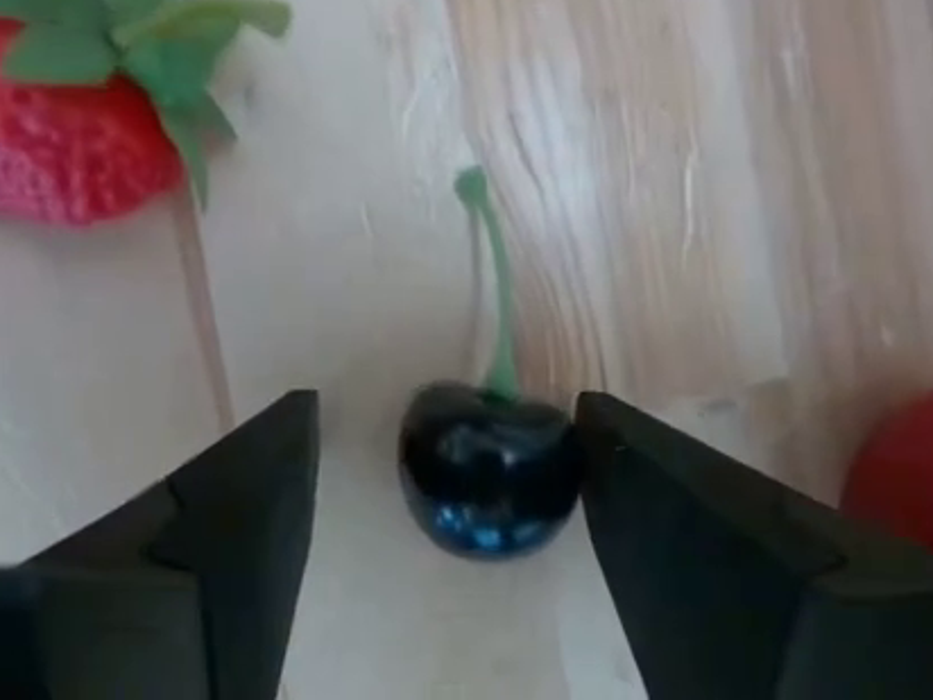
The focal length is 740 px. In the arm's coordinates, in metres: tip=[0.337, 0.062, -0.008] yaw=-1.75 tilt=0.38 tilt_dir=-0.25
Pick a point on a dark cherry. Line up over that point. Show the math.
Dark cherry: at (490, 470)
Where the gripper would land: (452, 421)
Error right in the picture ≈ 0.004 m
Error up in the picture ≈ -0.005 m
Picture right, in the arm's axes = (cos(yaw), sin(yaw)) = (cos(-1.75), sin(-1.75)) = (-0.178, -0.984)
Picture up, in the arm's axes = (-sin(yaw), cos(yaw)) = (0.984, -0.178)
Move = error right * picture right + error up * picture up = 0.004 * (-0.178, -0.984) + (-0.005) * (0.984, -0.178) = (-0.006, -0.003) m
New position = tip + move = (0.337, 0.062) + (-0.006, -0.003) = (0.331, 0.059) m
Length of the move = sqrt((-0.006)^2 + (-0.003)^2) = 0.007 m
Lined up before moving (within 0.02 m)? 0.007 < 0.02, so yes
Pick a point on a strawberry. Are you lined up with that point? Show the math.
Strawberry: at (75, 100)
Where the gripper would land: (452, 421)
Error right in the picture ≈ -0.047 m
Error up in the picture ≈ 0.040 m
Picture right, in the arm's axes = (cos(yaw), sin(yaw)) = (cos(-1.75), sin(-1.75)) = (-0.178, -0.984)
Picture up, in the arm's axes = (-sin(yaw), cos(yaw)) = (0.984, -0.178)
Move = error right * picture right + error up * picture up = -0.047 * (-0.178, -0.984) + 0.040 * (0.984, -0.178) = (0.048, 0.039) m
New position = tip + move = (0.337, 0.062) + (0.048, 0.039) = (0.385, 0.101) m
Length of the move = sqrt(0.048^2 + 0.039^2) = 0.062 m
Lined up (within 0.02 m)? 0.062 >= 0.02, so no
